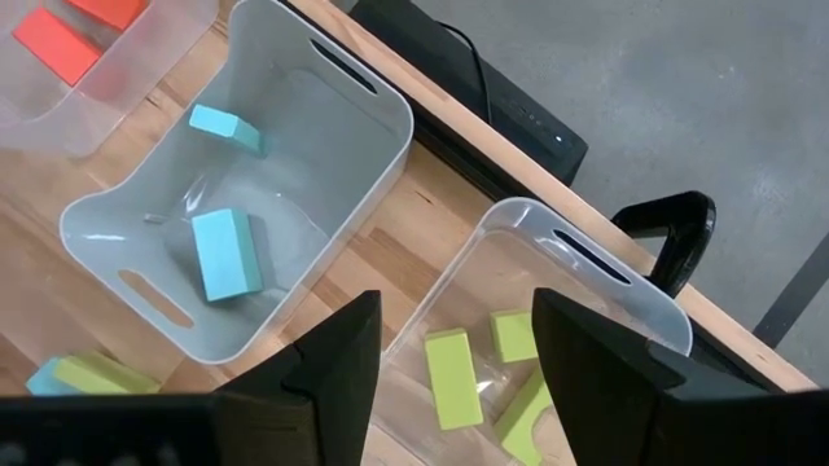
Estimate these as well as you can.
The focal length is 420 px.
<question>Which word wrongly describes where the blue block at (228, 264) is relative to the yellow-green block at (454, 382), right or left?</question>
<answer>right</answer>
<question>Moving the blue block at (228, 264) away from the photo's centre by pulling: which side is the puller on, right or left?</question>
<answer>left</answer>
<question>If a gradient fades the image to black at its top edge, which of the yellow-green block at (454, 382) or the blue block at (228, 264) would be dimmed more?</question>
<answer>the blue block</answer>
